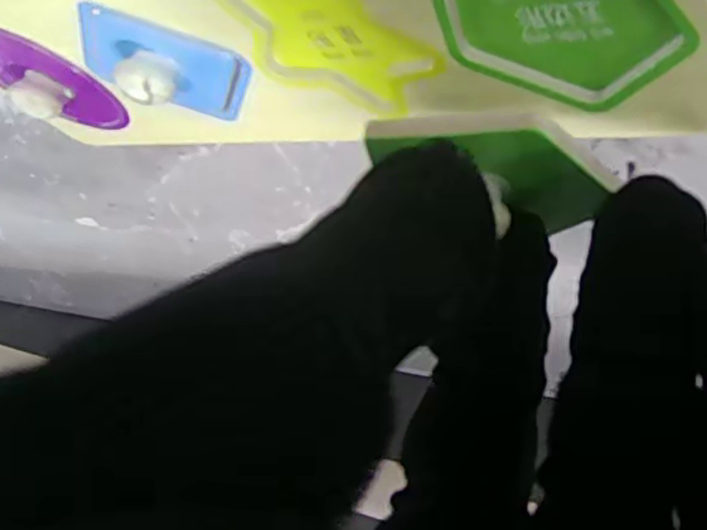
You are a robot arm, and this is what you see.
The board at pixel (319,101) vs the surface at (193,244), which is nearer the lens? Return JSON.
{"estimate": "board at pixel (319,101)"}

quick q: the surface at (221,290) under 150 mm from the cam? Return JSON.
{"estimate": true}

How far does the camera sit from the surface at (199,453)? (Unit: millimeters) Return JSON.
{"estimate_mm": 61}

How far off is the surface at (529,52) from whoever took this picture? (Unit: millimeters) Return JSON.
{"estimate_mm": 135}

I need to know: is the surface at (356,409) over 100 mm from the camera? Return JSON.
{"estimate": false}

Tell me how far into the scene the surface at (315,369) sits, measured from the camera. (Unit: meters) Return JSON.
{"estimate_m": 0.067}

